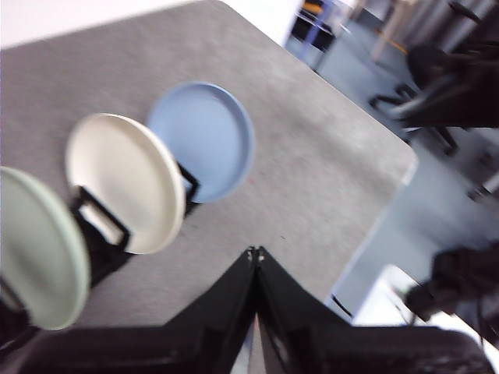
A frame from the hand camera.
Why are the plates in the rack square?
They aren't square; they're round.

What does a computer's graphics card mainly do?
It renders images for the display.

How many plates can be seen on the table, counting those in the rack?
There are three plates.

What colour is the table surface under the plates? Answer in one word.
Grey

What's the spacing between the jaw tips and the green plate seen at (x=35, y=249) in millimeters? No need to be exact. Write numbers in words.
three hundred sixty-nine millimetres

